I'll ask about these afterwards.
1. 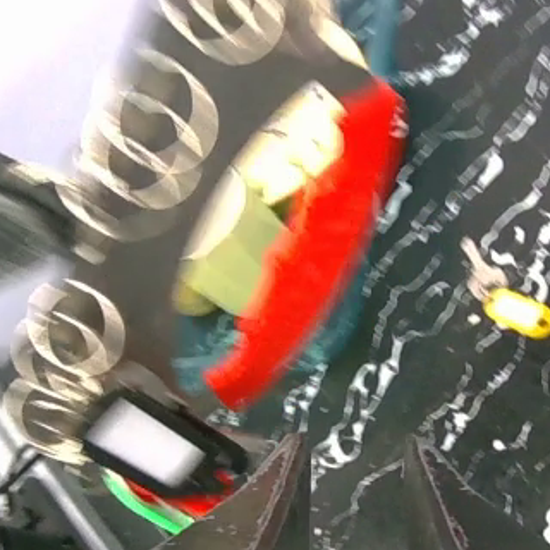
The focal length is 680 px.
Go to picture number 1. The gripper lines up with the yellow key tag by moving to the right.
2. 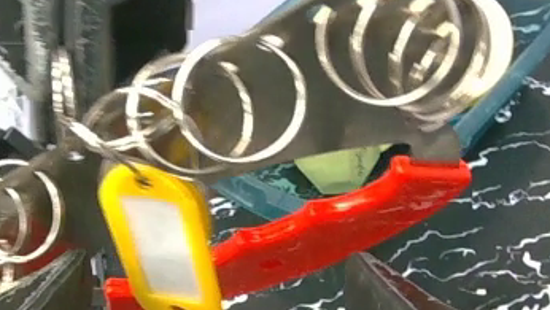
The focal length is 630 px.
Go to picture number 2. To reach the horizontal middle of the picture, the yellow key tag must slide right.
